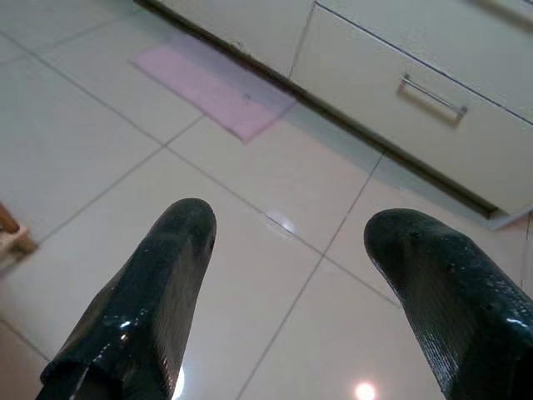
> From the camera, how far is the pink mat? Roughly is fine. Answer in a sentence.
The z-distance from the camera to the pink mat is 982 millimetres.
> Give the true size of the pink mat along its longest axis. Roughly is fine. Answer in a sentence.
The length of the pink mat is about 424 millimetres.
